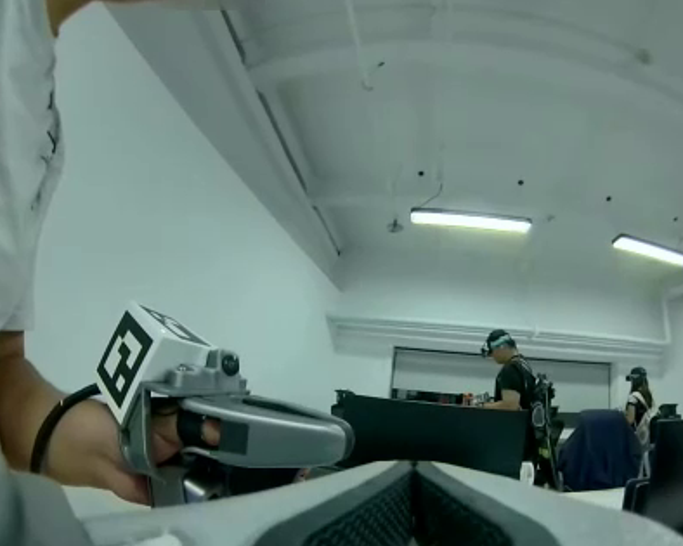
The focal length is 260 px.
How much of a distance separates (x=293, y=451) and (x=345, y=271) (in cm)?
411.8

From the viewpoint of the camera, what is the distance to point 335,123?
263.8 cm

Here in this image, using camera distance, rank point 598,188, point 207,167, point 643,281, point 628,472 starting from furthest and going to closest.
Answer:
point 643,281 → point 598,188 → point 207,167 → point 628,472

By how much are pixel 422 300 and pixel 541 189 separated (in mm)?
2176

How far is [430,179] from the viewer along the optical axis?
9.498 ft

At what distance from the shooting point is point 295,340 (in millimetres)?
2827

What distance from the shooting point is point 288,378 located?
2.613m

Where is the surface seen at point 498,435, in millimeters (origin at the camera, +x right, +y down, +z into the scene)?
(486, 521, 628)

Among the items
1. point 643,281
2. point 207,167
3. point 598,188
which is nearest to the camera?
point 207,167

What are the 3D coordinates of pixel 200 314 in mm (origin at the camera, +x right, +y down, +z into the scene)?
(-925, 237, 1682)

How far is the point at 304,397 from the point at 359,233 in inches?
97.59

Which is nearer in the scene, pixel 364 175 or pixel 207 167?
pixel 207 167

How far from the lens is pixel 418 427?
0.711 metres

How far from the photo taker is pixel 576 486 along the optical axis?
71.3 centimetres

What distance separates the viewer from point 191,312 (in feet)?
5.314

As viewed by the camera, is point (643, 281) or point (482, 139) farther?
point (643, 281)

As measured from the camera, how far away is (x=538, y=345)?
2982 millimetres

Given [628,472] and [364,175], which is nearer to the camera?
[628,472]

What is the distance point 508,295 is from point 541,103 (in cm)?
257.0

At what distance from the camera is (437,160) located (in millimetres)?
2659

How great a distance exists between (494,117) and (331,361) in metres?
3.553

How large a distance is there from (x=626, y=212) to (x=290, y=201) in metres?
4.102

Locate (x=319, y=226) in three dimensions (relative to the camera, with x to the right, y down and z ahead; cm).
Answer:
(-30.6, -64.7, 375.9)
